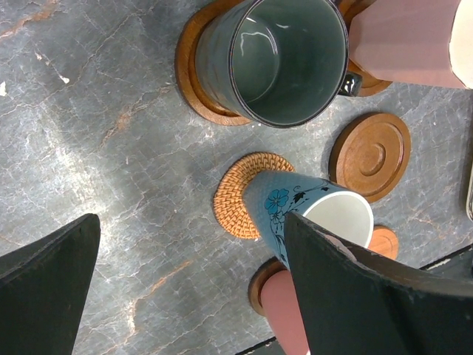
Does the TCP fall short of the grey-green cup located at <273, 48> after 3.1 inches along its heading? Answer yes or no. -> Yes.
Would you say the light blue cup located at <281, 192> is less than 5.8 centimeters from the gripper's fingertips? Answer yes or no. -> No.
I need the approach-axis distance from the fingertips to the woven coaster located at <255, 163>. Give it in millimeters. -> 142 millimeters.
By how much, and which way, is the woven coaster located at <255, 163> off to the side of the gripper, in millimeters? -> Right by 66 millimeters.
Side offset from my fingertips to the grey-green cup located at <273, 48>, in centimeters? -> Right by 7 centimeters.
